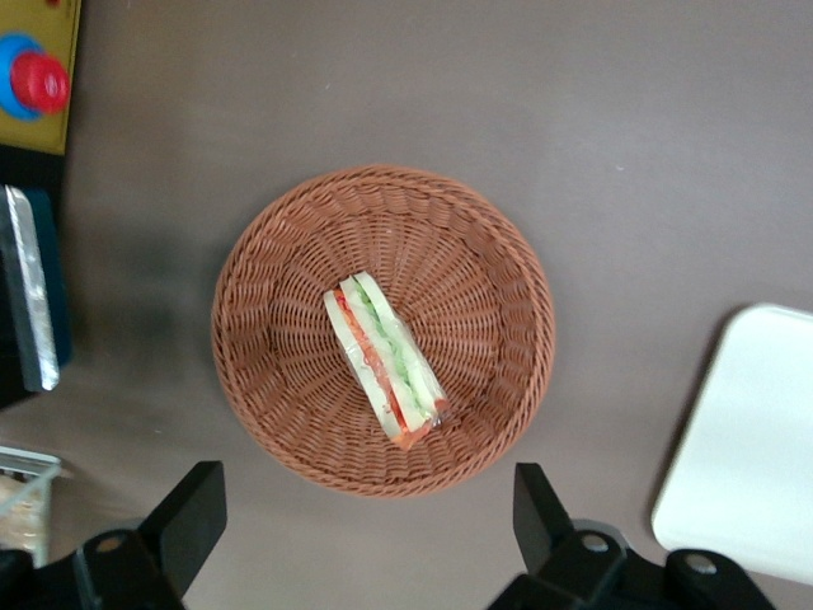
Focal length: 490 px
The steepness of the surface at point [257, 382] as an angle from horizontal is 61°.
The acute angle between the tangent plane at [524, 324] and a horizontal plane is 63°.
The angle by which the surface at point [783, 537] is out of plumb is 89°.
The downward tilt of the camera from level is 78°.
